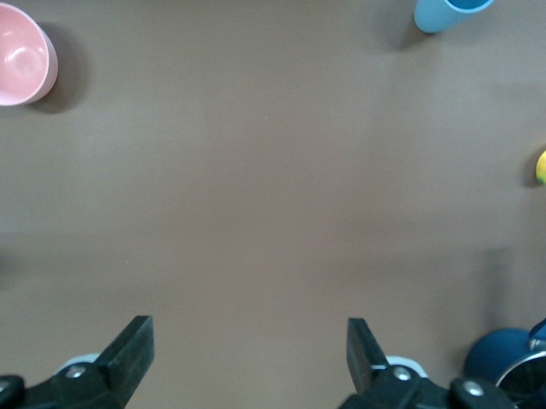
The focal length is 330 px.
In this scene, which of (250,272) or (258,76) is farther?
(250,272)

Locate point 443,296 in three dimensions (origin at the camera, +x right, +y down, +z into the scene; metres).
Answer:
(0.291, 0.158, 0.567)

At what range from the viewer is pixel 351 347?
5.53 inches

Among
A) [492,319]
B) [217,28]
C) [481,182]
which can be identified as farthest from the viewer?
[492,319]

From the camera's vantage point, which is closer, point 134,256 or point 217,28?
point 217,28

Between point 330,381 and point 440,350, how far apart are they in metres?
0.203

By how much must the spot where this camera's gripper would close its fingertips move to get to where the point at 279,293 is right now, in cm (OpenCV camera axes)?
(1.8, 9.0, 40.1)

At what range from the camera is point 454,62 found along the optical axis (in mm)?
511

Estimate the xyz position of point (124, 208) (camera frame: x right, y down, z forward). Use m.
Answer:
(-0.248, 0.004, 0.543)

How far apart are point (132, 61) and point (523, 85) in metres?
0.615

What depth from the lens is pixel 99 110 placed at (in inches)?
20.48

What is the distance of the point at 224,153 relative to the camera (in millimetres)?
531

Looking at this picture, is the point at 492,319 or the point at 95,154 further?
the point at 492,319

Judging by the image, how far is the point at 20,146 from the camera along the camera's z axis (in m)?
0.528

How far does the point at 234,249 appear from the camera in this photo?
55.3 cm

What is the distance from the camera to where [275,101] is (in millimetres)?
519

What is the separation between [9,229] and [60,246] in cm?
8.8

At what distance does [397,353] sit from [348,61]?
19.80 inches

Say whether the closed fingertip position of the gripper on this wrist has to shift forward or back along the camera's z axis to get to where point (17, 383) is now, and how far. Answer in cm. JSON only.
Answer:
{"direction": "back", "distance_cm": 6.0}

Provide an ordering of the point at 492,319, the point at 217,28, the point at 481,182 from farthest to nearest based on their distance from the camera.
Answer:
the point at 492,319
the point at 481,182
the point at 217,28

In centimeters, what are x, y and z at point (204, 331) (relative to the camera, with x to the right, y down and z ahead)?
(-12.4, 22.0, 57.5)

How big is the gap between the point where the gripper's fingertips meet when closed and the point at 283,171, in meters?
0.389

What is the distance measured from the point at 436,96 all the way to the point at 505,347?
424mm

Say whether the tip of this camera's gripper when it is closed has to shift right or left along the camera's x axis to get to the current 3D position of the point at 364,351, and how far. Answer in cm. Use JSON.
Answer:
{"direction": "right", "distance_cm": 4.3}

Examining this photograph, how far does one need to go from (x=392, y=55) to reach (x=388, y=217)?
256 millimetres

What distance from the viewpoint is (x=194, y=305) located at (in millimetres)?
567

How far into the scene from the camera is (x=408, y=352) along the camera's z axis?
582 millimetres
